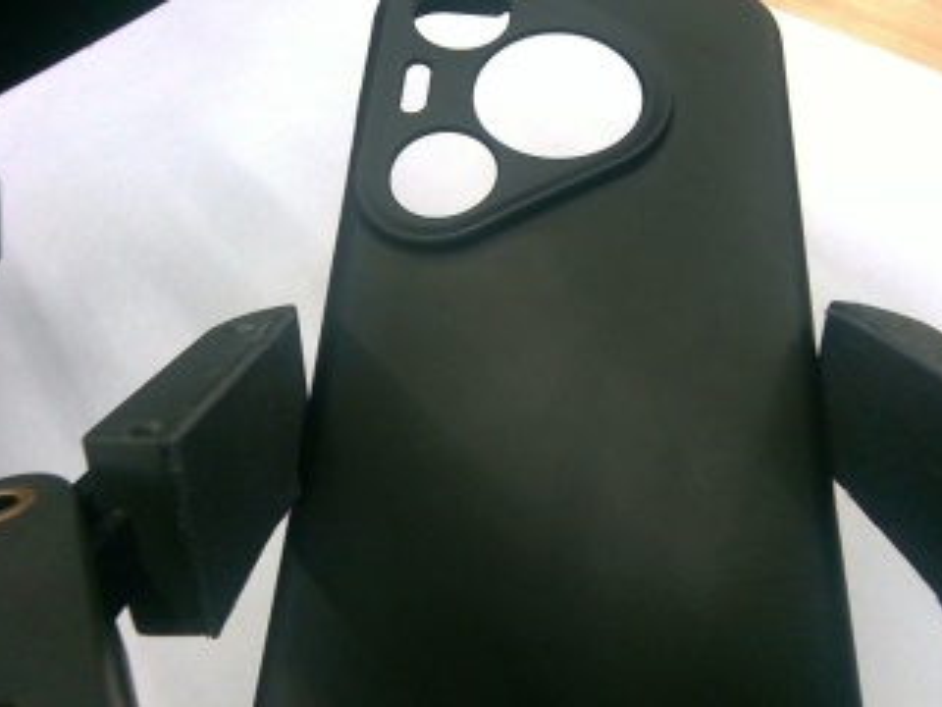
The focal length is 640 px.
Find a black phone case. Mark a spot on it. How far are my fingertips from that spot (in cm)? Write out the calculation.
Where the fingertips would meet: at (564, 402), depth ≈ 11.2 cm
Black phone case: at (563, 543), depth ≈ 8.0 cm
Ahead = object depth − fingertip depth = 8.0 − 11.2 = -3.2 cm
Right of the fingertips ≈ -0.3 cm
Down from the fingertips ≈ 1.5 cm
Total distance = √(ahead² + right² + down²) = √((-3.2)² + (-0.3)² + 1.5²) = 3.5 cm
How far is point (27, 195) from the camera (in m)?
0.33
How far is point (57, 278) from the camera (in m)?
0.29
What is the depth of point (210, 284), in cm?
27.6
